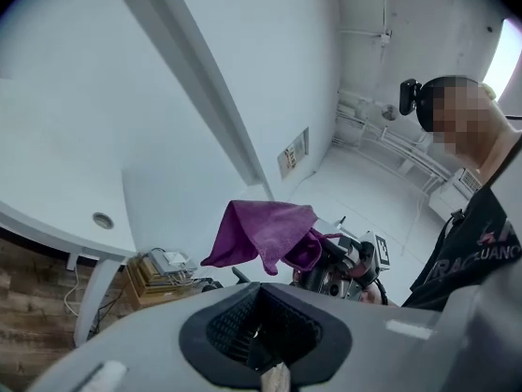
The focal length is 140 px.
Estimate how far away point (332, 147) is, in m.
2.172
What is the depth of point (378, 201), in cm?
167.7
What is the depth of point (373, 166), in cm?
184.8
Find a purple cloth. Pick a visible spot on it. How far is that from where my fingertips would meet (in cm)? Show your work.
Where the fingertips would meet: pixel (266, 279), depth ≈ 11.0 cm
Purple cloth: pixel (272, 230), depth ≈ 16.4 cm
Forward = object depth - fingertip depth = 16.4 - 11.0 = 5.4 cm
Right of the fingertips ≈ 1.0 cm
Down from the fingertips ≈ -3.4 cm
Total distance = √(forward² + right² + down²) = √(5.4² + 1.0² + (-3.4)²) = 6.5 cm
